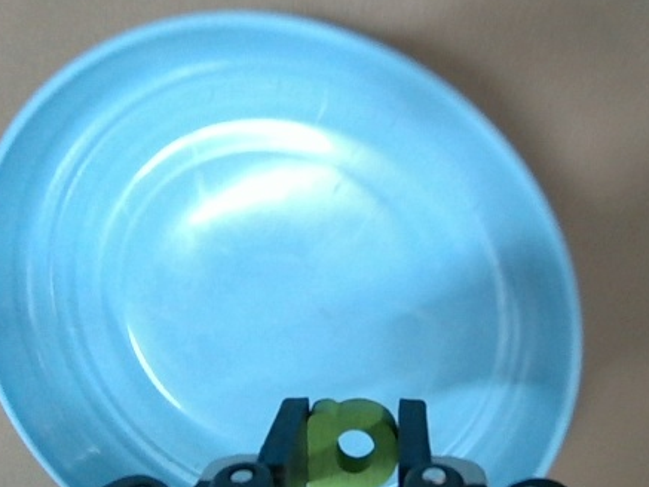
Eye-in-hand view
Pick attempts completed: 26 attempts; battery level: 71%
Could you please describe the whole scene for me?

A round blue plate rests on a plain brownish surface, with light reflecting off its shiny middle. At the bottom edge, a gripper with dark jaws holds a green piece with a round hole over the plate.

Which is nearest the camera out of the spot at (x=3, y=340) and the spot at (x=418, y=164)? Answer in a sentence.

Between the spot at (x=3, y=340) and the spot at (x=418, y=164), the one that comes first in depth is the spot at (x=418, y=164).

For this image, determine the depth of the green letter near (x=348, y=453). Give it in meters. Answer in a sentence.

The depth at the green letter near (x=348, y=453) is 0.153 m.

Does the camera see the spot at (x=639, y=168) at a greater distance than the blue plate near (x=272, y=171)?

no

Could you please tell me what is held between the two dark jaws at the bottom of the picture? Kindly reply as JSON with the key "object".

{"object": "a green piece with a round hole through it, possibly a toy letter"}

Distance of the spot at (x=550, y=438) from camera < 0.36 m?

yes

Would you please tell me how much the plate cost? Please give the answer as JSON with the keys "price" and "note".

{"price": null, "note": "I'm sorry, but the price can't be told from the photo."}

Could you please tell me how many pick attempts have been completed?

26 pick attempts have been completed.

